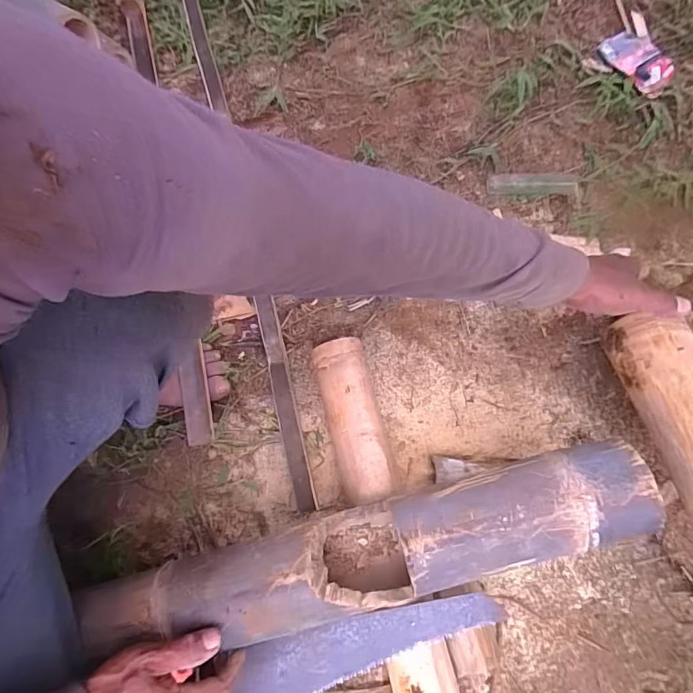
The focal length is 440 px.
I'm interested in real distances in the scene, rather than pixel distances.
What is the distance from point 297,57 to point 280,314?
1.613 ft

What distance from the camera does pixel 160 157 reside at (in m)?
0.171

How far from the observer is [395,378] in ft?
2.039

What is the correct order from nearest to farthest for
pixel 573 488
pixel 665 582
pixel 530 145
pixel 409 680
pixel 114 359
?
pixel 114 359 → pixel 573 488 → pixel 409 680 → pixel 665 582 → pixel 530 145

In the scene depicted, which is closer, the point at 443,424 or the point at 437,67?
the point at 443,424

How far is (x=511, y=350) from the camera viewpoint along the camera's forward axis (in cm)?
63.2

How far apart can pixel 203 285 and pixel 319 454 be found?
39.6 centimetres

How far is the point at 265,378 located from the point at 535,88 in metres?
0.645

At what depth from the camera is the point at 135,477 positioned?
1.915 feet

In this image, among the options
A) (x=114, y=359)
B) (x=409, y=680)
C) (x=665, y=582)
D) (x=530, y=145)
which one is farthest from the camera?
(x=530, y=145)

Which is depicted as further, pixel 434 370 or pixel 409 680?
pixel 434 370

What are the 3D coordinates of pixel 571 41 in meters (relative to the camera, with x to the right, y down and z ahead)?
(0.398, -0.540, 0.770)

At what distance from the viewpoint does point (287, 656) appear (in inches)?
19.25

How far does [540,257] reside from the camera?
0.366 meters

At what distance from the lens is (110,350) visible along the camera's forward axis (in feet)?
0.852

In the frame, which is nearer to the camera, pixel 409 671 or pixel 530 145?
pixel 409 671

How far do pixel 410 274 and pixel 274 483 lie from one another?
15.25 inches

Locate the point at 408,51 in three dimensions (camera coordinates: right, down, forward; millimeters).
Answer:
(110, -526, 776)

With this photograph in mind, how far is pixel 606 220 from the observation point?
0.679m

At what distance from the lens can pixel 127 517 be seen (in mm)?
572

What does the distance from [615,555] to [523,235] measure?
18.22 inches

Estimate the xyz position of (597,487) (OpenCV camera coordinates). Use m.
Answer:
(0.240, 0.135, 0.415)

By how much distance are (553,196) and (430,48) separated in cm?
35.1
